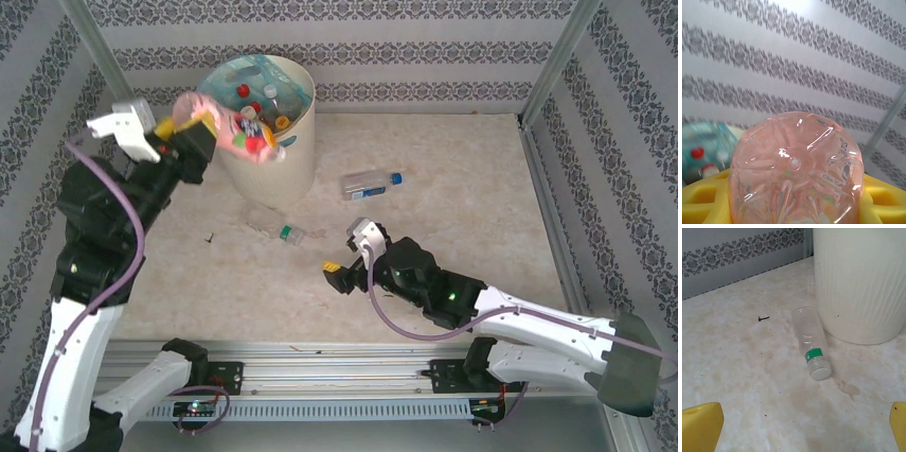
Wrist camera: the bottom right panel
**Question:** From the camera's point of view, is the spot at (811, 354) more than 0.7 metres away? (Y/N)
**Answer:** N.

